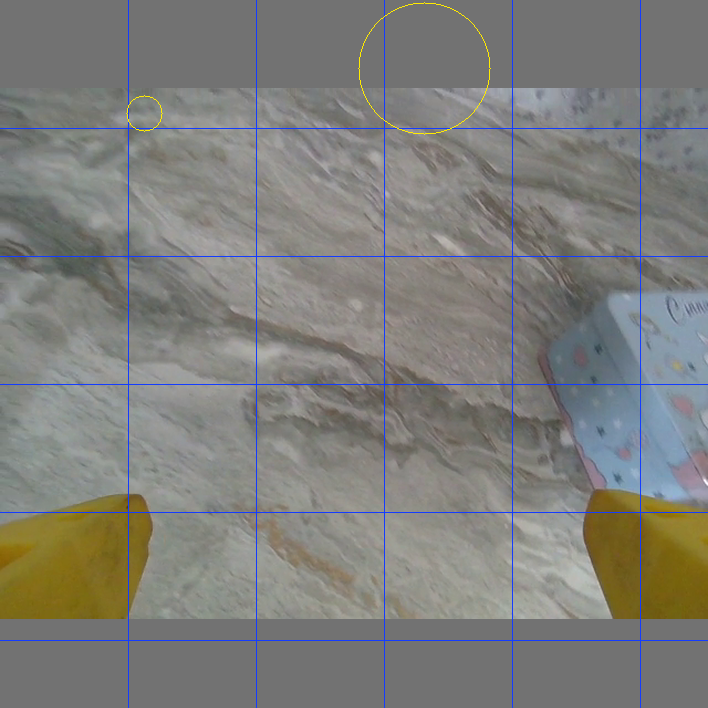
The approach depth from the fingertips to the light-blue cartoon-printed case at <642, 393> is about 149mm.
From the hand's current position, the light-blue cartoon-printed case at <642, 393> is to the right.
